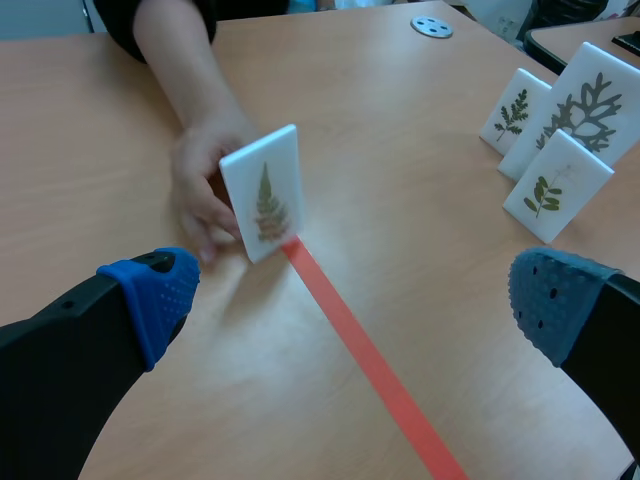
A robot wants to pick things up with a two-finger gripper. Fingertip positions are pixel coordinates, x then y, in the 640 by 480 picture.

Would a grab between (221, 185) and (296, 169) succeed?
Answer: No

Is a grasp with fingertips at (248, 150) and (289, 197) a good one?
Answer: Yes

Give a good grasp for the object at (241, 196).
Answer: [[207, 175], [314, 177]]

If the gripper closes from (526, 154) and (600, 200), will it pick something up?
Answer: Yes

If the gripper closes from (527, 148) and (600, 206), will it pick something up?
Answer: Yes

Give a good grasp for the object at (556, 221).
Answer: [[531, 150], [598, 202]]

